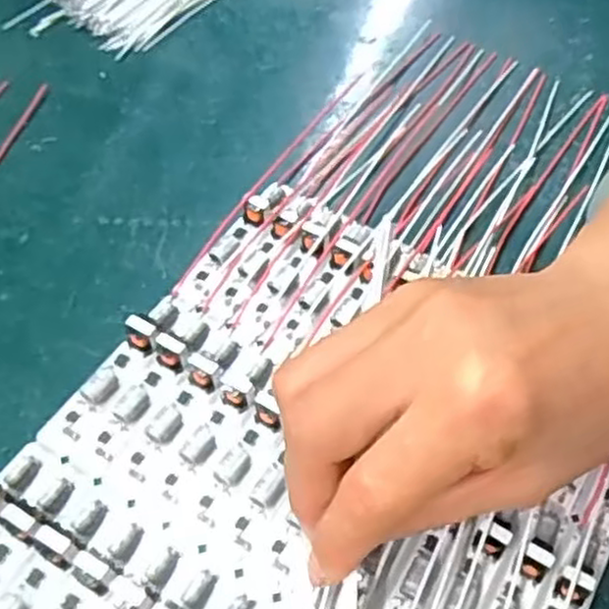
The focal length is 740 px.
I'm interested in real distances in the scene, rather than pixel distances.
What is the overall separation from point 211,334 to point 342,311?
52mm

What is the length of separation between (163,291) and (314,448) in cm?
13.0

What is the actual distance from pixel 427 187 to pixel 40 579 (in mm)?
220

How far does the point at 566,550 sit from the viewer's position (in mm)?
248

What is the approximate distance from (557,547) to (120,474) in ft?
0.505

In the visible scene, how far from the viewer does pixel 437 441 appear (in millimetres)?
184

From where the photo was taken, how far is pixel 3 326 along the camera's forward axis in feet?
1.003

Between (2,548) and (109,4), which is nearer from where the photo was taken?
(2,548)

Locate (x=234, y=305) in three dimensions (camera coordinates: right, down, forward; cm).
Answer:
(-2.7, 0.0, 30.6)

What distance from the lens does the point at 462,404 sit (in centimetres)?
17.8

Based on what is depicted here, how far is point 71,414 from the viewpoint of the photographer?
0.281 meters

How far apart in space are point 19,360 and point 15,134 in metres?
0.125

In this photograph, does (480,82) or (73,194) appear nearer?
(73,194)

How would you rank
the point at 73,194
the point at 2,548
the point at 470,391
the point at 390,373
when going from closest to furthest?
1. the point at 470,391
2. the point at 390,373
3. the point at 2,548
4. the point at 73,194

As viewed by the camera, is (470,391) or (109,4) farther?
(109,4)

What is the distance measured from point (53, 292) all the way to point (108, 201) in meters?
0.050

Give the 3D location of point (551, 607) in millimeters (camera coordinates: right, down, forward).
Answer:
(82, 99, 237)

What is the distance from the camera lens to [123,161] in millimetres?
354

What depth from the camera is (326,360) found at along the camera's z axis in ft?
0.717

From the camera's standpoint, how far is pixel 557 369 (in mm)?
188

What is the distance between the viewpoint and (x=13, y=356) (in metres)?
0.298

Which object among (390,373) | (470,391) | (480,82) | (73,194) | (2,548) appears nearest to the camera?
(470,391)

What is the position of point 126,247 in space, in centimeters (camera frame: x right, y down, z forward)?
(-7.5, -2.5, 33.0)
